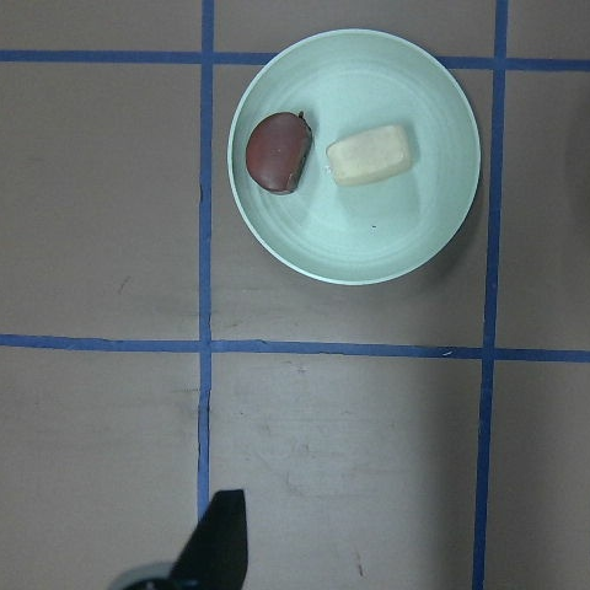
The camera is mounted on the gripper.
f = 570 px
For the tool tip to get to the pale green plate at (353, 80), move it 28mm left, 202mm up and 328mm forward.
